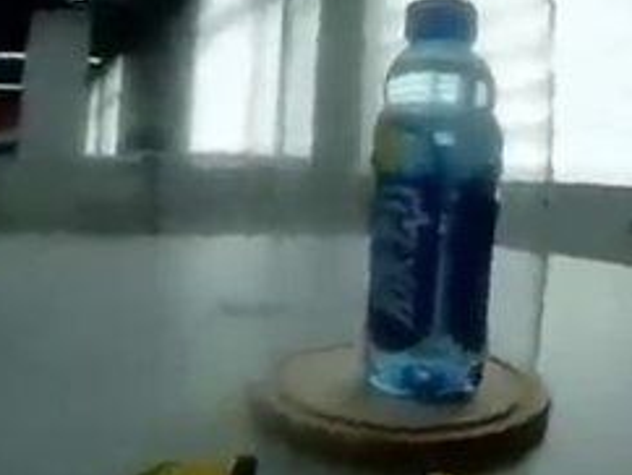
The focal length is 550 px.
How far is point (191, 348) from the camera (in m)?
0.39
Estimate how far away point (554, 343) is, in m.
0.44
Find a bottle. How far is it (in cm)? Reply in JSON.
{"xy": [437, 144], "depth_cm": 26.3}
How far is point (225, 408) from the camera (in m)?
0.29
